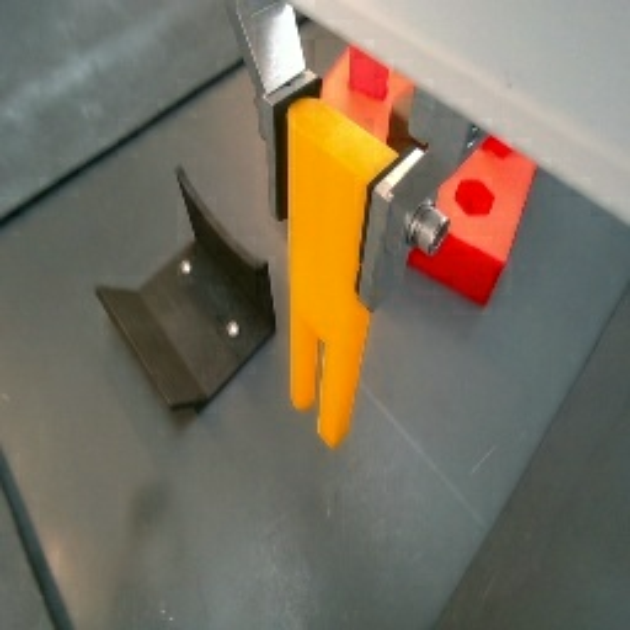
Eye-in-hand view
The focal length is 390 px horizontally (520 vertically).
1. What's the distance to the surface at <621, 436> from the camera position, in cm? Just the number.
26.2
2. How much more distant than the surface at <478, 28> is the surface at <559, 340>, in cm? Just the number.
27.6
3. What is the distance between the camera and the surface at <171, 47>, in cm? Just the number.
49.2
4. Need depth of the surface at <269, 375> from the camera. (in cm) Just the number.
33.7
